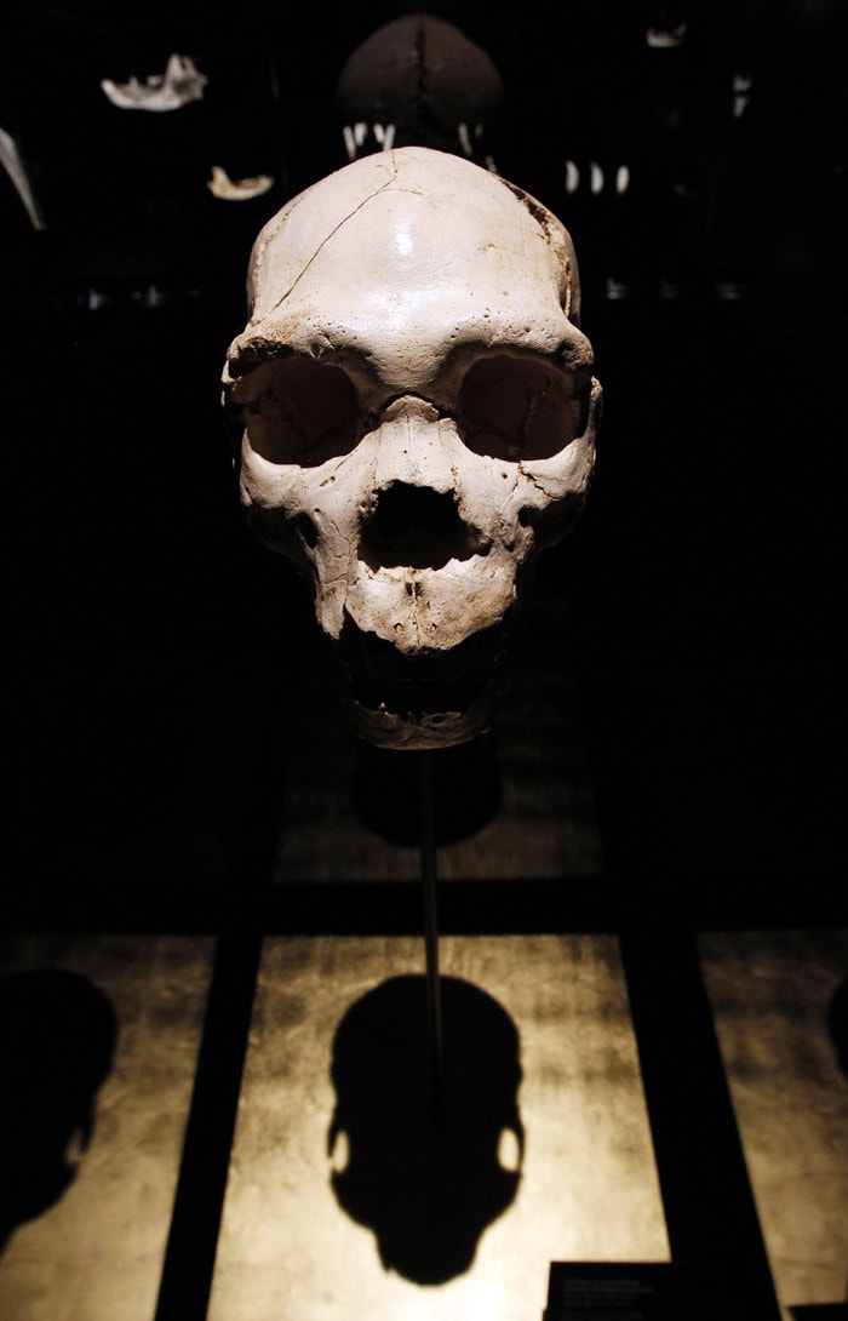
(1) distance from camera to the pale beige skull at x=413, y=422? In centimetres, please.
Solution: 34.7 centimetres
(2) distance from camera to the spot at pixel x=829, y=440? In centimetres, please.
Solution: 49.9 centimetres
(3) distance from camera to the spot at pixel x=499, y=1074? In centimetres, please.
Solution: 51.3 centimetres
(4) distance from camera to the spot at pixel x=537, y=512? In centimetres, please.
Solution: 36.1 centimetres
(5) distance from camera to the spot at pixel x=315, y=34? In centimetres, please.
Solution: 51.7 centimetres
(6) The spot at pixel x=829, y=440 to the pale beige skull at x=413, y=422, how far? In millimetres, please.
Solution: 258 millimetres
